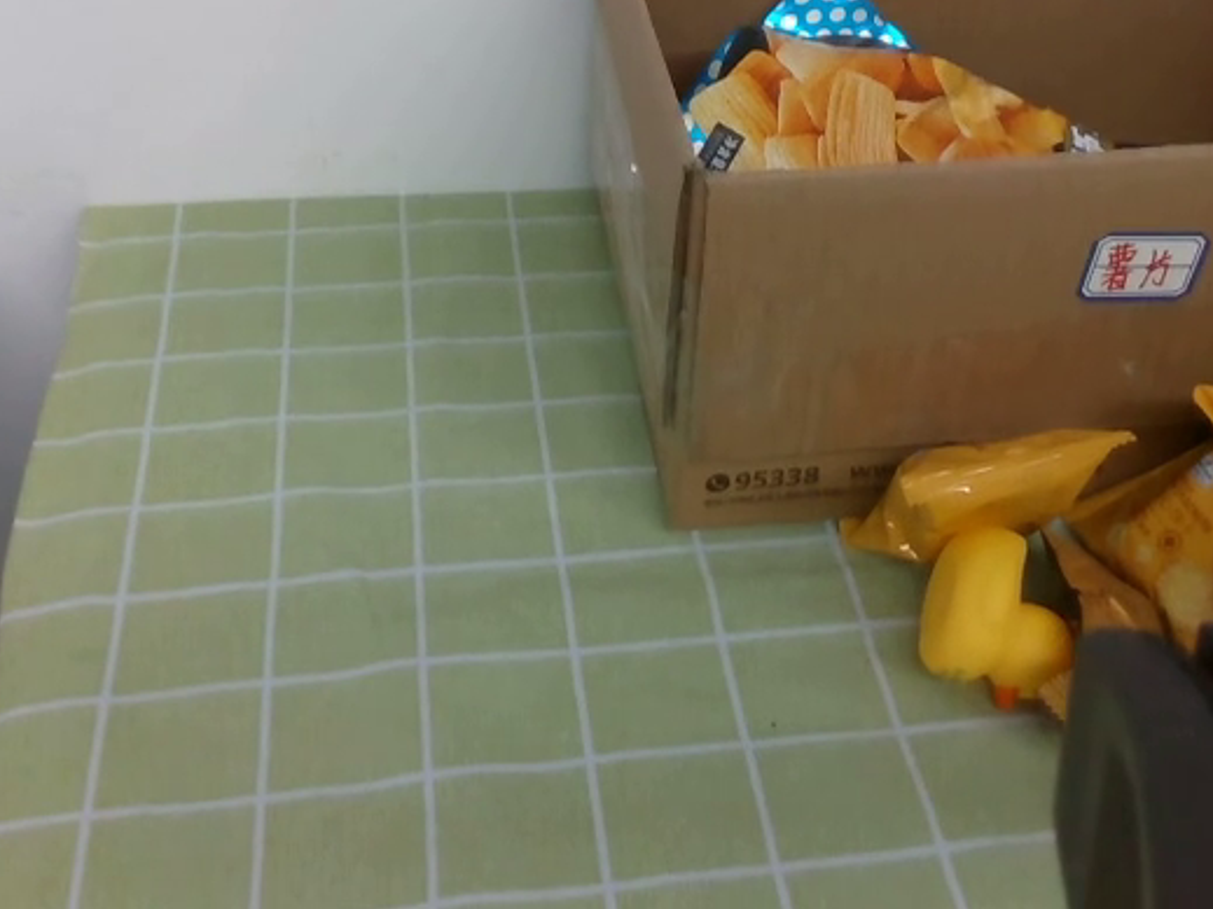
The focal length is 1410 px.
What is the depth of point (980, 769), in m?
0.431
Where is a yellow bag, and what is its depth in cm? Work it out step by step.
Location: (1017, 482)
Endpoints: (842, 534), (1133, 437)
Apparent size = sqrt((1133 - 842)^2 + (534 - 437)^2) = 307 px
Actual size: about 10.5 cm
Distance = focal length * actual size / apparent size = 1410 * 10.5 / 307 = 48.2 cm
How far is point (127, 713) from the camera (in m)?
0.435
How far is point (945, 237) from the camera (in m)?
0.416
